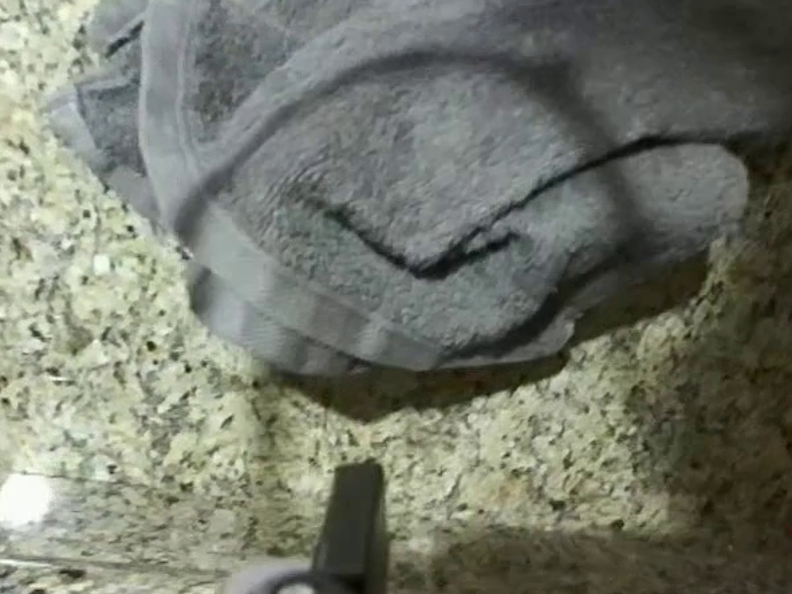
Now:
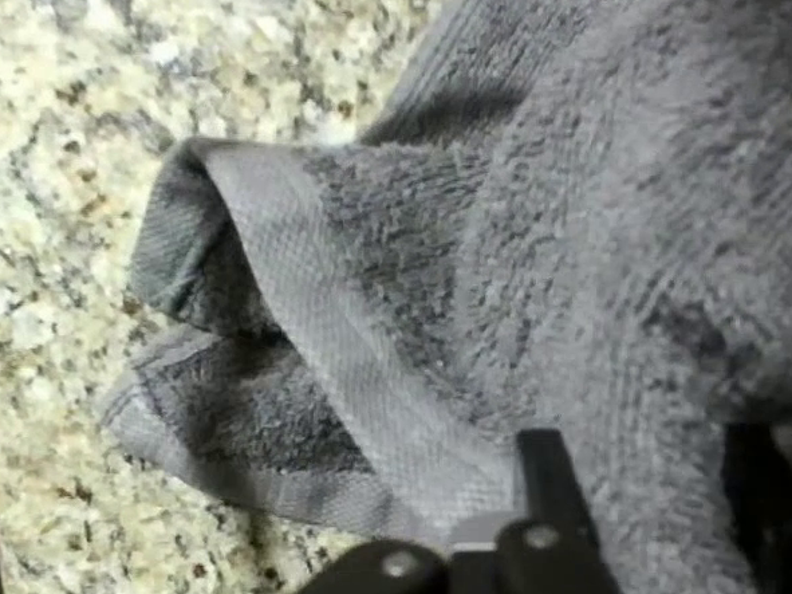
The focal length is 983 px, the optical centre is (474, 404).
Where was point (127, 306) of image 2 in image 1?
[76, 43]
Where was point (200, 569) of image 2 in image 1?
[87, 213]
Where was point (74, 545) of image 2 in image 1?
[11, 176]
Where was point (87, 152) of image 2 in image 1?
out of view
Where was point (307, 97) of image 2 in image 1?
out of view
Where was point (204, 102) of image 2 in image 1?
out of view
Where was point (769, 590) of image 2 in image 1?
on the gripper
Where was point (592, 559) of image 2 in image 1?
on the gripper
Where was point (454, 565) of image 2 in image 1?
on the gripper
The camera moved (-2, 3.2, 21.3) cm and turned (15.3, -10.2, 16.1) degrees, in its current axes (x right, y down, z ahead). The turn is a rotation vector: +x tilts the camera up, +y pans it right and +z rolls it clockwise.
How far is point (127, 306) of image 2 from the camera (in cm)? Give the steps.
In image 1: (76, 43)
Lens distortion: small
With the camera's turn undone = (76, 43) rotated by (-15.3, 10.2, -16.1) degrees = (239, 417)
Parallax in x = 239 - 127 = 112 px
Pixels from centre = 239 - 474 = -235 px
Depth = (focal length * move right - pixels from centre * move ahead) / parallax = (983 * (-2) - (-235) * 21.3) / 112 = (-1966 - (-5005.5)) / 112 = 3039.5 / 112 = 27.1 cm
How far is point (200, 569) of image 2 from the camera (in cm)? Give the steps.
In image 1: (87, 213)
Lens distortion: small
With the camera's turn undone = (87, 213) rotated by (-15.3, 10.2, -16.1) degrees = (278, 563)
Parallax in x = 278 - 200 = 78 px
Pixels from centre = 278 - 474 = -196 px
Depth = (focal length * move right - pixels from centre * move ahead) / parallax = (983 * (-2) - (-196) * 21.3) / 78 = (-1966 - (-4174.8)) / 78 = 2208.8 / 78 = 28.3 cm
